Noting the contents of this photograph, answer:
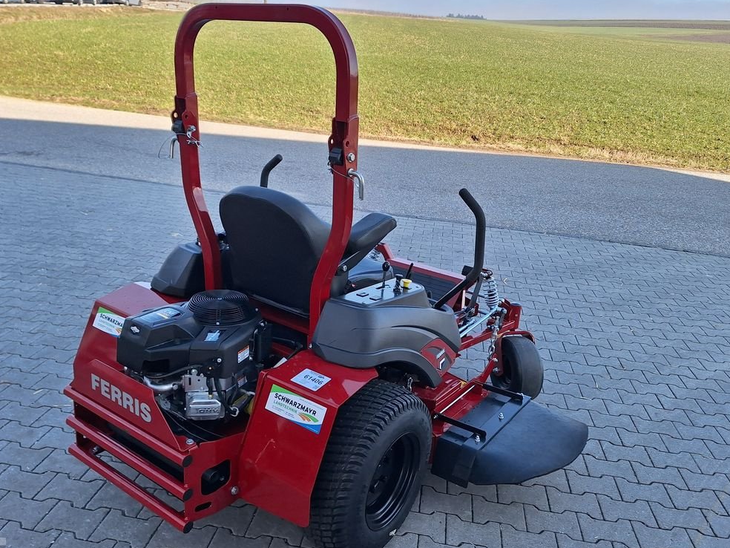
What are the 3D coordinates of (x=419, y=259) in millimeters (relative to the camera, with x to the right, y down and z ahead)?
(553, -148, 6401)

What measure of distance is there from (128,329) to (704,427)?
3428mm

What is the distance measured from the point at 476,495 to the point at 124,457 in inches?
66.9

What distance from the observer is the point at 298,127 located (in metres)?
13.6

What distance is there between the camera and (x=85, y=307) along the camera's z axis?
484cm

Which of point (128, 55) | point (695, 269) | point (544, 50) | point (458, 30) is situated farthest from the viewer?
point (458, 30)

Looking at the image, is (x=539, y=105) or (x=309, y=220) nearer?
(x=309, y=220)

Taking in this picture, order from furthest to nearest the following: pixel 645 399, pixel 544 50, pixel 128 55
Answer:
pixel 544 50
pixel 128 55
pixel 645 399

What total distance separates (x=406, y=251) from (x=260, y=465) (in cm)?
433

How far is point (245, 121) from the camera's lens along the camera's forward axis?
1372 centimetres

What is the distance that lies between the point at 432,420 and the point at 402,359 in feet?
1.82

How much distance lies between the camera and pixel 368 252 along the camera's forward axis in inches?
107

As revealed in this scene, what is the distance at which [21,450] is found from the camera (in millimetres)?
3242

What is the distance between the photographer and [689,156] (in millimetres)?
13163

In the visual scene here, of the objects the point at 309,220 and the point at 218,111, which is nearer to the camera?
the point at 309,220

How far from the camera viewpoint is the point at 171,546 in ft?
8.89

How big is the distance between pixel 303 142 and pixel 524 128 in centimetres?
562

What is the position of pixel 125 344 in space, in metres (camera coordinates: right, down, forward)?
(-0.96, 0.28, 2.50)

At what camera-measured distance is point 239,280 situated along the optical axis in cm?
299

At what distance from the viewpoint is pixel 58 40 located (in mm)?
20494

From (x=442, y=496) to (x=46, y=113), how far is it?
41.1 feet

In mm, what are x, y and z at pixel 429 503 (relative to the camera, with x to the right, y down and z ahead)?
(312, 1118, 3087)
